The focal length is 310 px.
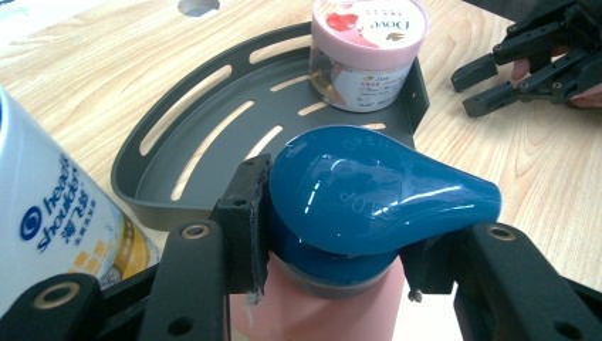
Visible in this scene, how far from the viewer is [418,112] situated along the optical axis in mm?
266

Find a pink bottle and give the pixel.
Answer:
[320,314]

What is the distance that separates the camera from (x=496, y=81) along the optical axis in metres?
0.328

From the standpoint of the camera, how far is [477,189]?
0.256 feet

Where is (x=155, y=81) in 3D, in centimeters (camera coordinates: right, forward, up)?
(-14.1, 29.7, 8.6)

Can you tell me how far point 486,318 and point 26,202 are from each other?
0.126 m

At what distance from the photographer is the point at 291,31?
0.294 m

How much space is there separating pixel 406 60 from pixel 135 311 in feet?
0.820

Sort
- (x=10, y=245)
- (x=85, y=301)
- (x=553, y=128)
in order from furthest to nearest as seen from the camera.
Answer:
1. (x=553, y=128)
2. (x=10, y=245)
3. (x=85, y=301)

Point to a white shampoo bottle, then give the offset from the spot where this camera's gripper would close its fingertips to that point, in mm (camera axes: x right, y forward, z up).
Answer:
(50, 213), offset (-92, -13, -7)

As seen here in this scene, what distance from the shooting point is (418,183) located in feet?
0.256

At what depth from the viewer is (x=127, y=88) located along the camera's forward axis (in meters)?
0.290

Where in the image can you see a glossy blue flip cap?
(369, 192)

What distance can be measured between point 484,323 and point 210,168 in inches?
8.52

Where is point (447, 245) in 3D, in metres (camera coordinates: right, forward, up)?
(0.039, 0.081, -0.020)

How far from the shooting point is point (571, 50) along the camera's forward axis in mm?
261

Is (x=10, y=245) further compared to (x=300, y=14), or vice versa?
(x=300, y=14)

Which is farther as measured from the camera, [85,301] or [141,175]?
[141,175]

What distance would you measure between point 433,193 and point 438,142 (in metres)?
0.222

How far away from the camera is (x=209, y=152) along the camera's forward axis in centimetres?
25.5
